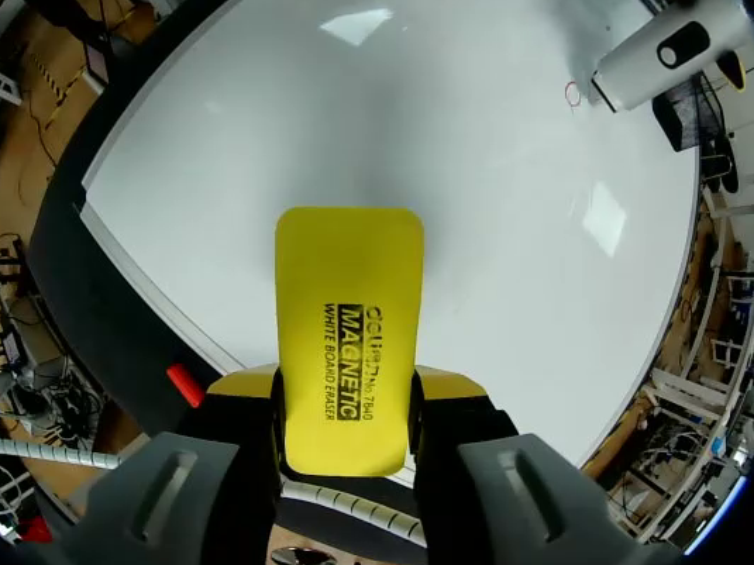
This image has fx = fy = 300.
**In the real world, how wide is the yellow eraser located at (350, 262)?
1. 1.0 in
2. 3.4 in
3. 1.8 in
4. 6.4 in**
3

**Find the distance between the yellow eraser located at (350, 262) and the camera.
1. 6.4 in
2. 10.5 in
3. 3.8 in
4. 17.4 in**
3

